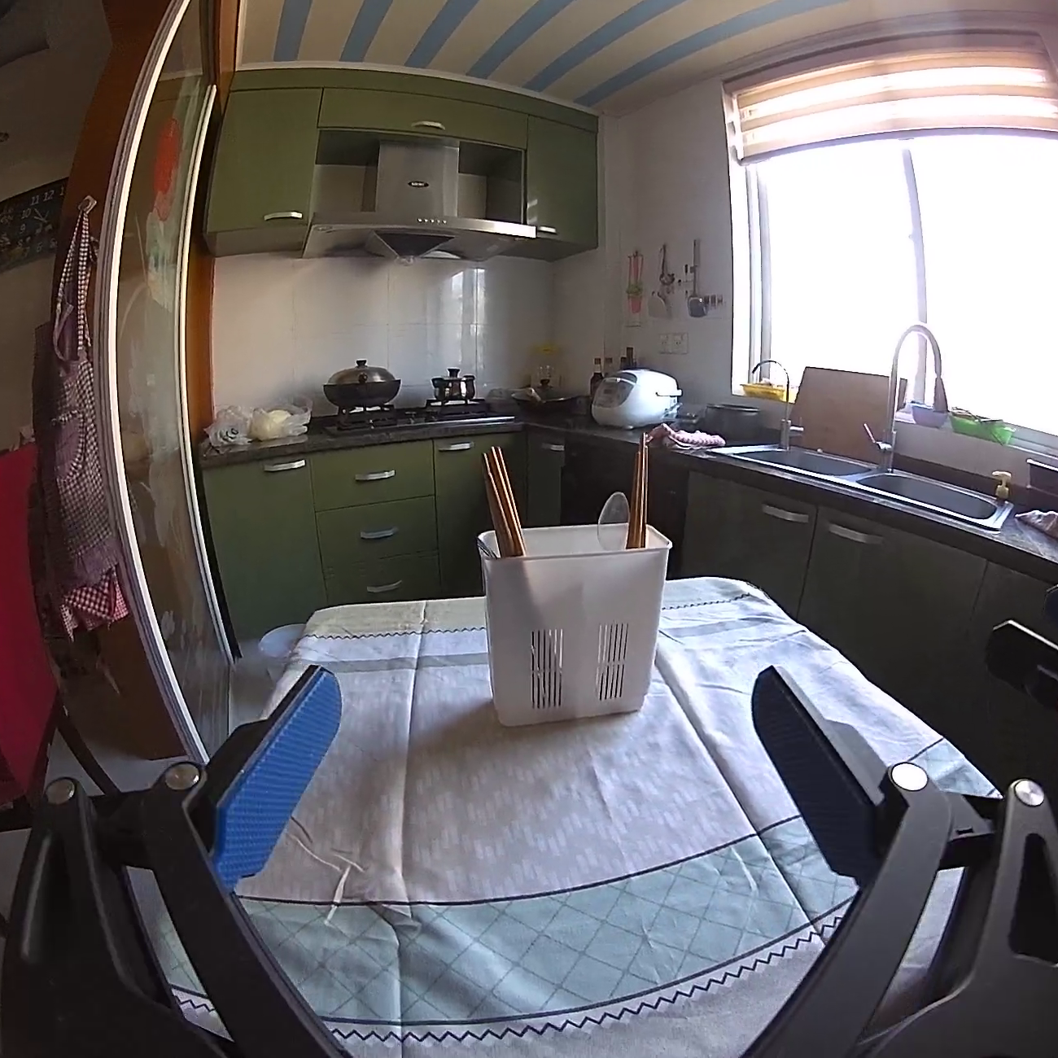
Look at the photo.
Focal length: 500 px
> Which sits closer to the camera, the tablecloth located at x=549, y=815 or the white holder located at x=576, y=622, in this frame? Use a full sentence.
Of the white holder located at x=576, y=622 and the tablecloth located at x=549, y=815, the one nearer the lens is the tablecloth.
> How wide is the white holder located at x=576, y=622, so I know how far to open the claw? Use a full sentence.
The breadth of the white holder located at x=576, y=622 is about 13.5cm.
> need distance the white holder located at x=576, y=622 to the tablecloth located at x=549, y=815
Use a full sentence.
Measured point to point, the white holder located at x=576, y=622 and the tablecloth located at x=549, y=815 are 14.7cm apart.
